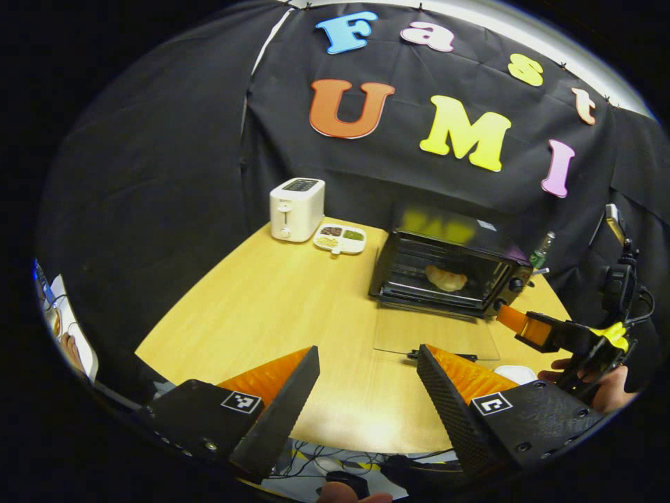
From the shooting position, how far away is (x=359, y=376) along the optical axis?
30.0cm

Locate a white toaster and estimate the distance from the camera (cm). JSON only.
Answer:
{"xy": [296, 207], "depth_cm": 55.3}

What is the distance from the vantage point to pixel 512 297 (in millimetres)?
345

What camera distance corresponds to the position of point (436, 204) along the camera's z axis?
746mm

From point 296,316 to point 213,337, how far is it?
168 mm

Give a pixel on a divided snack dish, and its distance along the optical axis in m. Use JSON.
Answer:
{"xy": [340, 237], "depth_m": 0.641}

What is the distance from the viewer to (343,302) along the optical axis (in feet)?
1.469

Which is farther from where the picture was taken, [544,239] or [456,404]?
[544,239]

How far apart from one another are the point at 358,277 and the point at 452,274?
21.9cm

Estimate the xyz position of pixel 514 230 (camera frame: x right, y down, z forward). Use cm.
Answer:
(72.7, -10.6, 69.3)

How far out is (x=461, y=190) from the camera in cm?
69.7

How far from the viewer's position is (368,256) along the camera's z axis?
1.980ft

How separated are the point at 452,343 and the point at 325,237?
44.8cm

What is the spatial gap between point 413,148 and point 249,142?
2.004 ft

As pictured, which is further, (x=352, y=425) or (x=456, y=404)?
(x=352, y=425)

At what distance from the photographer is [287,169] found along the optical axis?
0.792m

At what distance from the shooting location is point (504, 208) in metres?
0.669

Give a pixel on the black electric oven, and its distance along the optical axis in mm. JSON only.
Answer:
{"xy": [449, 270], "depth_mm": 464}

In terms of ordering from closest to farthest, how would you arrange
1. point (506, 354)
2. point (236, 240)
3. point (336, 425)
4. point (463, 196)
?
point (336, 425) → point (506, 354) → point (463, 196) → point (236, 240)

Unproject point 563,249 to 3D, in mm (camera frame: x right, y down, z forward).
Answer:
(1010, -22, 601)
